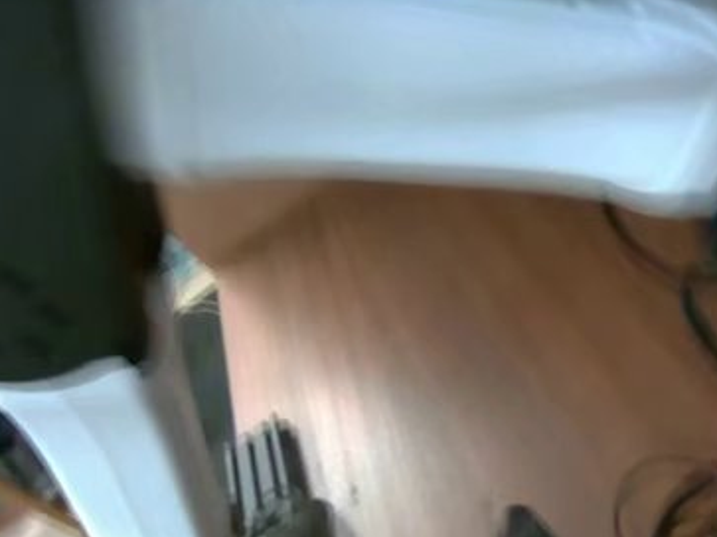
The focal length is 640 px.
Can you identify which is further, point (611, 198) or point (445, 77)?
point (611, 198)

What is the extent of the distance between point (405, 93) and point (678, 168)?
8.7 cm

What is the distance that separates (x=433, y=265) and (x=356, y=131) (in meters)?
0.48

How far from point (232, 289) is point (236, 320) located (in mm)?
66

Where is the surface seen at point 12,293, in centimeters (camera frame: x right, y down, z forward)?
(-8.7, 0.7, 17.2)

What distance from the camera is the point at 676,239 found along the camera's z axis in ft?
1.64

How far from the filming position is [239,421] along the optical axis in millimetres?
662

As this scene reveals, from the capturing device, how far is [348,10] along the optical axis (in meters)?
0.16

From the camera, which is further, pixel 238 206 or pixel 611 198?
pixel 238 206

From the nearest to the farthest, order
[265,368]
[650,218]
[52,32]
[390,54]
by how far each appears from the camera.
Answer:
1. [52,32]
2. [390,54]
3. [650,218]
4. [265,368]

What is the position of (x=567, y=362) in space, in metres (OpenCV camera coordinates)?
(0.164, 0.073, 0.487)

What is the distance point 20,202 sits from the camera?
0.16 meters

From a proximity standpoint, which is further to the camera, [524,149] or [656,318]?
[656,318]

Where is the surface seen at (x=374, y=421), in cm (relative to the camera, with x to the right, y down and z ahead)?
(1.5, 13.5, 56.0)

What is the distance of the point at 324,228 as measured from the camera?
31.68 inches

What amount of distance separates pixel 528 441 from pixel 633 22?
1.175 feet

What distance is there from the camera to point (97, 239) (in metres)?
0.17

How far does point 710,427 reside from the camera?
393 millimetres

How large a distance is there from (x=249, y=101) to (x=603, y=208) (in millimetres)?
475

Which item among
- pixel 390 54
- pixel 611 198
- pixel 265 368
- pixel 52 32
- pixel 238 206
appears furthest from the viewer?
pixel 238 206

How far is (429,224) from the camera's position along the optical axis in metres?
0.69

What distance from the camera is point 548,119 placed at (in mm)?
176

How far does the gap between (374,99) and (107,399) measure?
0.452ft
